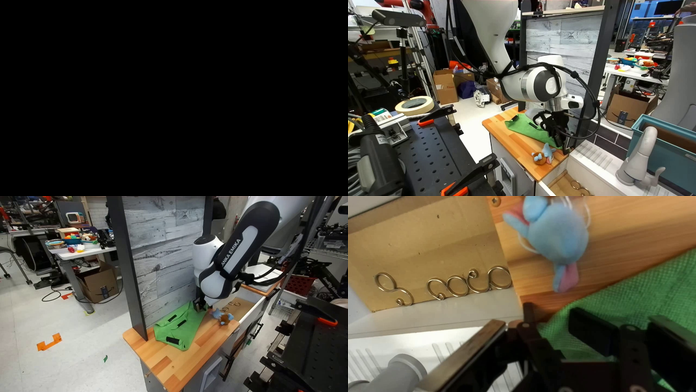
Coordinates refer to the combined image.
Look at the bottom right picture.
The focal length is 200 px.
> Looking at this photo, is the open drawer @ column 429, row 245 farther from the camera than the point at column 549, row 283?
yes
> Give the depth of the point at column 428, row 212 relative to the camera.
25.6 centimeters from the camera.
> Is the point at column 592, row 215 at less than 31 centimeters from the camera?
yes
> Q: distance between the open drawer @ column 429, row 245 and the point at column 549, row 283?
It's about 20.4 centimeters.
